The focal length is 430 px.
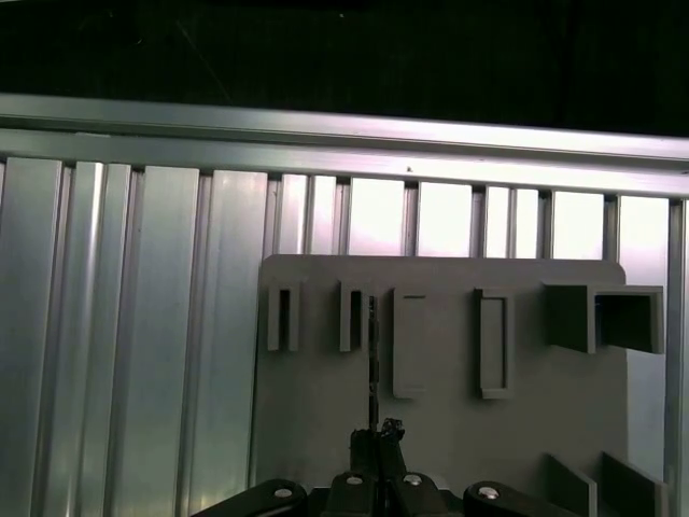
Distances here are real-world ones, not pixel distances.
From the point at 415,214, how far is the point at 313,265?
0.065 meters

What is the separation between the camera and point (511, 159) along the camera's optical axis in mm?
247

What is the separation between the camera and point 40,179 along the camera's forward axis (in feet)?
0.777

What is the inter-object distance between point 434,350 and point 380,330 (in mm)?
32

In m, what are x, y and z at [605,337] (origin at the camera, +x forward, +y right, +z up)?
(0.234, 0.145, -0.041)

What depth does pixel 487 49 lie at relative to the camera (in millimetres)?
1028

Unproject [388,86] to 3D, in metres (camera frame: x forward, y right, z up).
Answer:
(1.016, 0.104, 0.422)

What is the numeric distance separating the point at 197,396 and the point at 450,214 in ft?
0.575

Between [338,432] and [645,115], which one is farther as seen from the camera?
[645,115]

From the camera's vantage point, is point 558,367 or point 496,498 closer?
point 496,498

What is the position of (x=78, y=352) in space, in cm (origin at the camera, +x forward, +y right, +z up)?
(23.4, -14.8, -4.9)

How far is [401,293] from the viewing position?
226 millimetres

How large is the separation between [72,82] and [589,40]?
125.8 centimetres

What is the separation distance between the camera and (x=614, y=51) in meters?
1.039

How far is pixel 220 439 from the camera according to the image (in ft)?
0.772

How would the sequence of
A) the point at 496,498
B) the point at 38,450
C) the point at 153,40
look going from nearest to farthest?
the point at 496,498, the point at 38,450, the point at 153,40

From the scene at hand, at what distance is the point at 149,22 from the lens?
101.8 centimetres

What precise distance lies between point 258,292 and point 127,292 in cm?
7.3

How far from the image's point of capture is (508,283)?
238 millimetres

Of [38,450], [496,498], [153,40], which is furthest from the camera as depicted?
[153,40]

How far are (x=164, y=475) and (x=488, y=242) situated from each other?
8.82 inches

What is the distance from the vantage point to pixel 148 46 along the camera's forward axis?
1014 mm

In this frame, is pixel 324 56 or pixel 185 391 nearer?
pixel 185 391
